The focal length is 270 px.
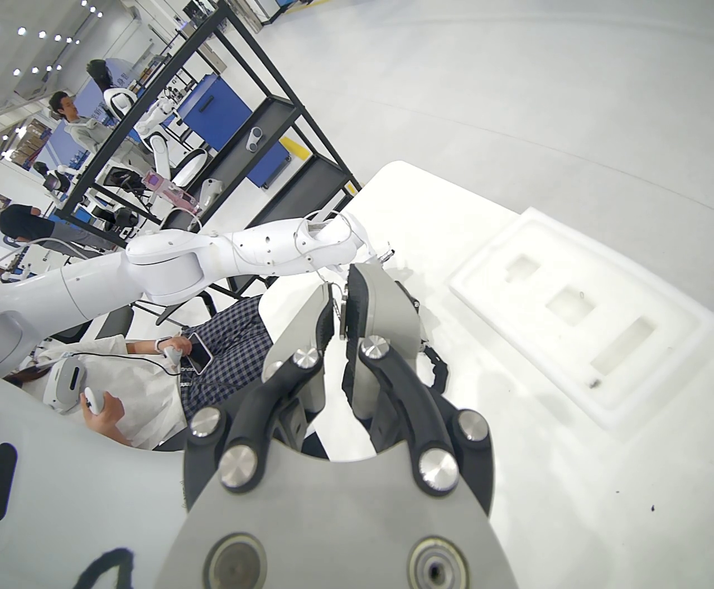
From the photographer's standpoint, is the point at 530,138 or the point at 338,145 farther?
the point at 338,145

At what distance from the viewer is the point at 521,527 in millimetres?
335

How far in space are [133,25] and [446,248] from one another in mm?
6543

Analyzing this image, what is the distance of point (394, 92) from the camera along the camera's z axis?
79.43 inches

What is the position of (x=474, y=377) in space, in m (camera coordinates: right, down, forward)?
(0.216, 0.159, 0.443)

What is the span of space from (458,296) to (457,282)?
0.028 m

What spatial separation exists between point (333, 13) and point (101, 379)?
17.254 feet

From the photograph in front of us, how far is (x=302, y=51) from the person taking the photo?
140.70 inches

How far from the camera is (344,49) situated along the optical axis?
2922 millimetres

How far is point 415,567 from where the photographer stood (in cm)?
4.4

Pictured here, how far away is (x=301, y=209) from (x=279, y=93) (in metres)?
2.435

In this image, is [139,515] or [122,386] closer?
[139,515]

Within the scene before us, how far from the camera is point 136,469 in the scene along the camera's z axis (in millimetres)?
337

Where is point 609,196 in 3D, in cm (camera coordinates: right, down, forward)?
(104.1, -34.5, 97.1)

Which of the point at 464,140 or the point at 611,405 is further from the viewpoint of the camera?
the point at 464,140

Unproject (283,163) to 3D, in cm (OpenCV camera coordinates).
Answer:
(-57.9, -106.9, 235.7)

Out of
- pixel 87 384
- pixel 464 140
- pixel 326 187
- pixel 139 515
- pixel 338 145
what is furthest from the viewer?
pixel 338 145

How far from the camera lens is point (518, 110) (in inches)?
53.58

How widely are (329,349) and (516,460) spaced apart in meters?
0.398

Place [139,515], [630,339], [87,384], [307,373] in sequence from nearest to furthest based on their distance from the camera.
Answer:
[307,373] → [139,515] → [630,339] → [87,384]

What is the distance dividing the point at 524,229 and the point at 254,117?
1174 millimetres

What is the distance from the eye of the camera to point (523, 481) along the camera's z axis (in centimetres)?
35.7

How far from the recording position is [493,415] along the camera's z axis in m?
0.409
